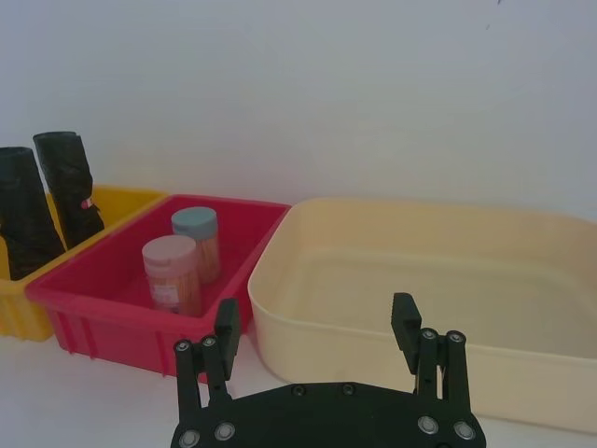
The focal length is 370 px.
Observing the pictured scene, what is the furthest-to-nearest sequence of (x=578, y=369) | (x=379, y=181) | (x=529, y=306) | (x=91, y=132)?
(x=91, y=132) → (x=379, y=181) → (x=529, y=306) → (x=578, y=369)

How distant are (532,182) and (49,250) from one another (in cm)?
50.3

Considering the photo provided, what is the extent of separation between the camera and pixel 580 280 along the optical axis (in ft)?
1.156

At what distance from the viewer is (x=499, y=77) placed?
1.115 feet

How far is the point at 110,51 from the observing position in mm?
462

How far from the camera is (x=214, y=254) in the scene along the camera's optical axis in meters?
0.407

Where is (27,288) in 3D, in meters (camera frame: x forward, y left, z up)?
(0.310, 0.229, -0.055)

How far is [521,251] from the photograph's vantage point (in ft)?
1.206

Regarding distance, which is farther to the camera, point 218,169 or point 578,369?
point 218,169

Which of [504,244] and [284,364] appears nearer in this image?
[284,364]

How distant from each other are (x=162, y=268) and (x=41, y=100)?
1.276 ft

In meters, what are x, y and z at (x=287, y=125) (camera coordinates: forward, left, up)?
(0.433, 0.010, 0.116)

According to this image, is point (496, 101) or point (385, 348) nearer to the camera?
point (385, 348)

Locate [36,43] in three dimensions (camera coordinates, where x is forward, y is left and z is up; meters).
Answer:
(0.485, 0.345, 0.241)

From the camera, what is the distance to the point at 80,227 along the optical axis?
41.6cm

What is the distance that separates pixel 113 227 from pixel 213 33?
0.245 m

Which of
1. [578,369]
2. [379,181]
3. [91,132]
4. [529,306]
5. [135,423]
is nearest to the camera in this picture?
[578,369]

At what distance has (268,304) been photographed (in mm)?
345

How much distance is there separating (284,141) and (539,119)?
0.263 meters

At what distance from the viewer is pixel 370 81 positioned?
1.249 feet

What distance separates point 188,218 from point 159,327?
14.7 centimetres

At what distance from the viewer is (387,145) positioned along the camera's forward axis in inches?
15.93

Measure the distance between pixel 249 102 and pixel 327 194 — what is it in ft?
0.475
